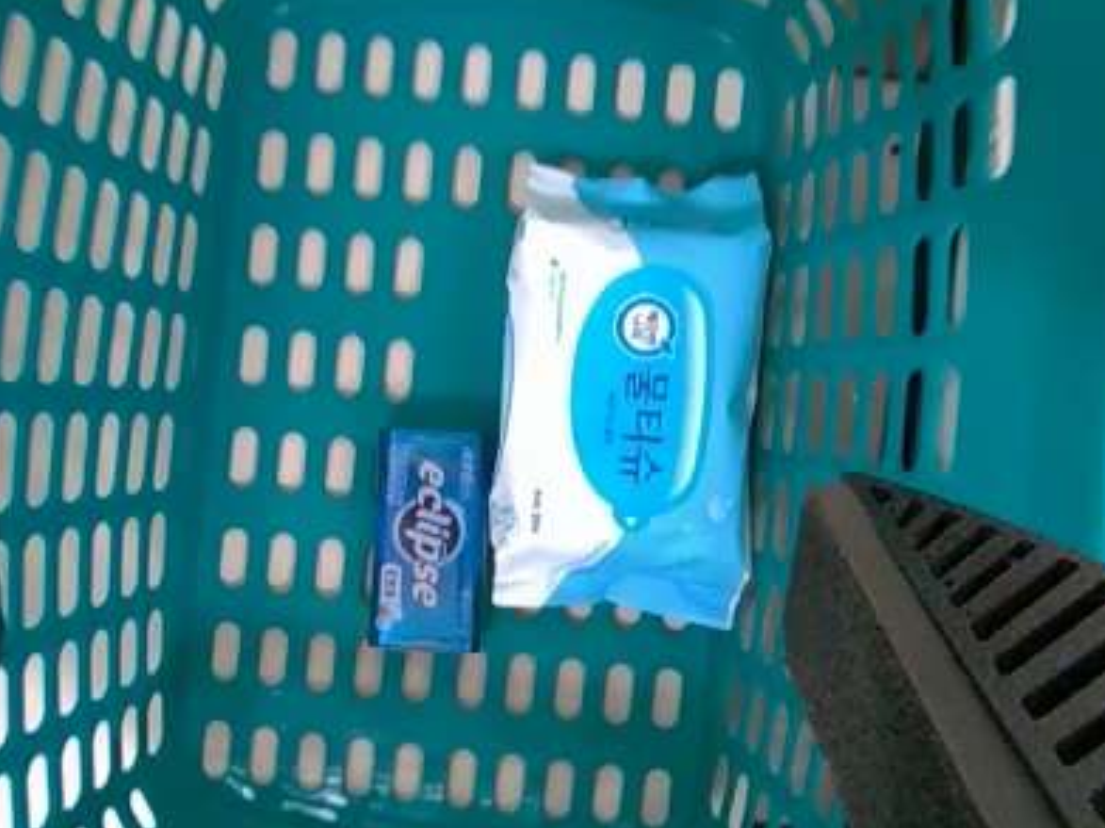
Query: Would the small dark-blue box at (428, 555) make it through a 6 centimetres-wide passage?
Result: yep
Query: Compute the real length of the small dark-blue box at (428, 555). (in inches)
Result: Roughly 3.0 inches.
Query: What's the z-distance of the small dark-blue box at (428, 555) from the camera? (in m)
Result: Approximately 0.381 metres.
